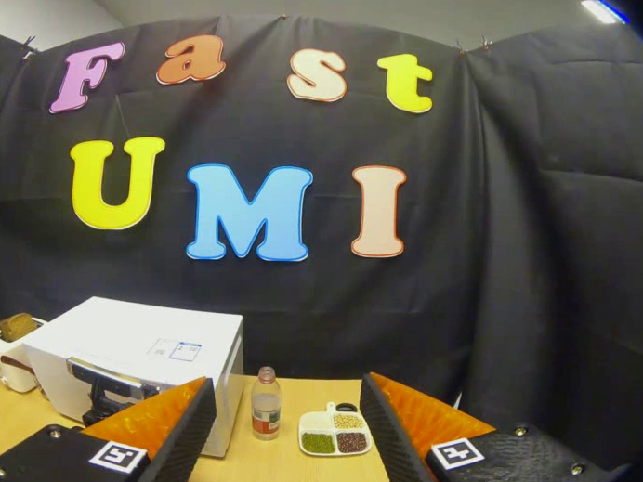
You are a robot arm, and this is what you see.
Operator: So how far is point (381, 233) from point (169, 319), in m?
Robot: They're about 0.622 meters apart.
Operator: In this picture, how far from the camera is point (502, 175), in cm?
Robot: The depth is 78.9 centimeters.
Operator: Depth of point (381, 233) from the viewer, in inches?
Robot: Its depth is about 34.0 inches.
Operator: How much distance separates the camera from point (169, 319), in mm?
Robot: Looks like 552 millimeters.
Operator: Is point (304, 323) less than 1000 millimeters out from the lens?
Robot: Yes.
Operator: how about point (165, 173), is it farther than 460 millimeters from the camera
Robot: Yes.
